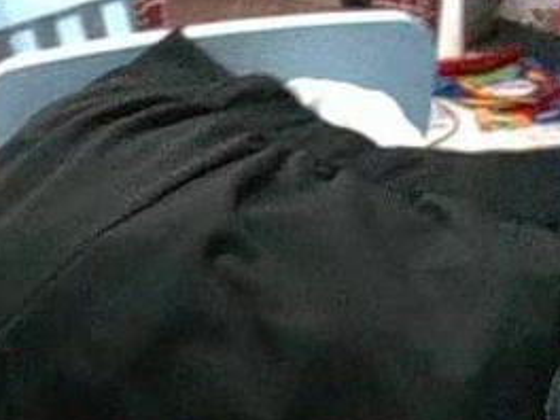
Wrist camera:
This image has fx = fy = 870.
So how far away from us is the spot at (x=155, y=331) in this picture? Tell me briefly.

The camera is 37.4cm from the spot at (x=155, y=331).

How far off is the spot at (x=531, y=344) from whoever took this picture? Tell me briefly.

That's 37.7cm.

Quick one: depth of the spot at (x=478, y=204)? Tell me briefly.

Somewhere near 44.7cm.

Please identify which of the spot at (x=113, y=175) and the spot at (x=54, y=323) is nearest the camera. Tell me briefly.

The closer one is the spot at (x=54, y=323).

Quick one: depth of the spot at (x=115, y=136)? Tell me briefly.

49.2cm or so.

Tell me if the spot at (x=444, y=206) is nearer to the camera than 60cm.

yep

